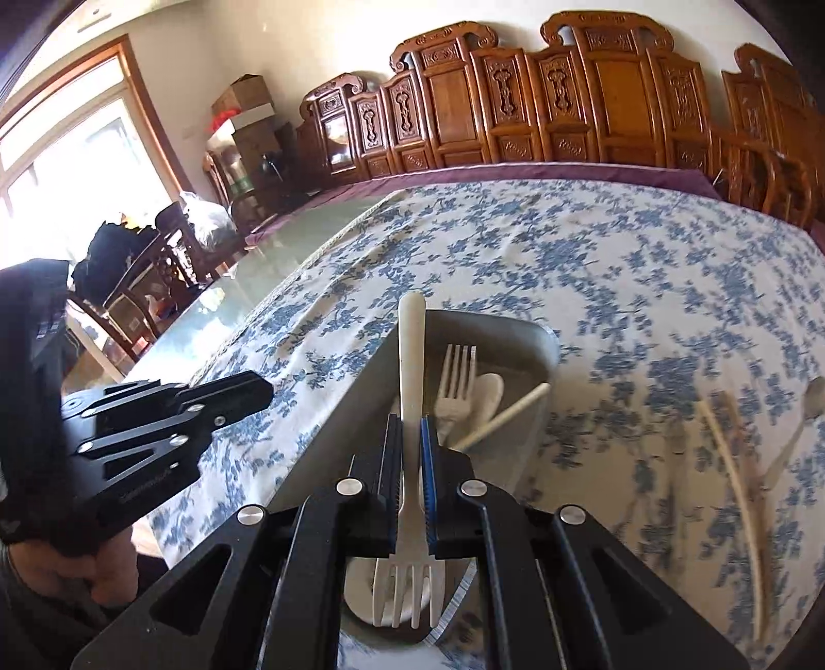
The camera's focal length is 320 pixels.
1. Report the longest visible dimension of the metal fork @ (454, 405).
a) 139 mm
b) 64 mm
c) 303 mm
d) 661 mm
b)
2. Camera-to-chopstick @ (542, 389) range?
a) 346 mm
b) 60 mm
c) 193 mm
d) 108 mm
c)
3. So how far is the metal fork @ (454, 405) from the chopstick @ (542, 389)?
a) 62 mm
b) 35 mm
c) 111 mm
a)
